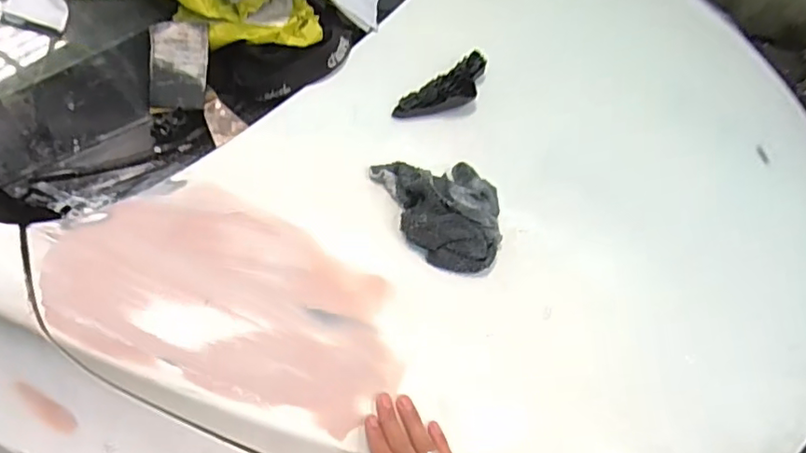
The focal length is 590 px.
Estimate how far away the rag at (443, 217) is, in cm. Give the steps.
Edges: (373, 181), (487, 181)
Real size ~ 13.2 cm
Apparent size = 487 - 373 = 114 px
Distance from the camera = focal length * real size / apparent size = 590 * 13.2 / 114 = 68.3 cm
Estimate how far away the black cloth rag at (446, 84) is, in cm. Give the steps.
Edges: (393, 117), (484, 57)
Real size ~ 14.9 cm
Apparent size = sqrt((484 - 393)**2 + (117 - 57)**2) = 109 px
Distance from the camera = focal length * real size / apparent size = 590 * 14.9 / 109 = 80.7 cm
